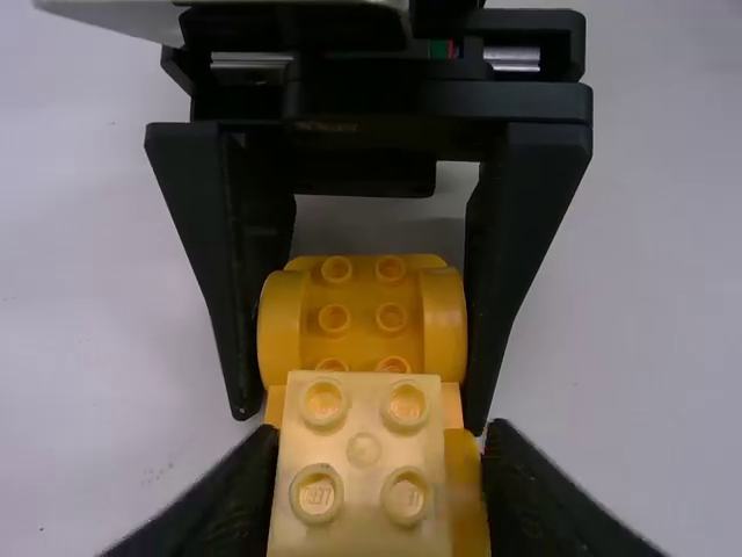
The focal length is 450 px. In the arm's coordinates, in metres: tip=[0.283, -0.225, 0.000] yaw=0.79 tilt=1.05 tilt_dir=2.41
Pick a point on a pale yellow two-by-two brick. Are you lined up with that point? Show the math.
Pale yellow two-by-two brick: at (365, 450)
Going straight down, the gripper lands at: (383, 447)
Offset right in the picture ~ -0.003 m
Offset up in the picture ~ -0.003 m
Picture right, in the arm's axes = (cos(yaw), sin(yaw)) = (cos(0.79), sin(0.79)) = (0.704, 0.710)
Picture up, in the arm's axes = (-sin(yaw), cos(yaw)) = (-0.710, 0.704)
Move = offset right * picture right + offset up * picture up = -0.003 * (0.704, 0.710) + (-0.003) * (-0.710, 0.704) = (0.000, -0.004) m
Target = tip + move = (0.283, -0.225) + (0.000, -0.004) = (0.283, -0.229) m
Distance to move = sqrt(0.000**2 + (-0.004)**2) = 0.004 m
Lined up (within 0.02 m)? 0.004 < 0.02, so yes
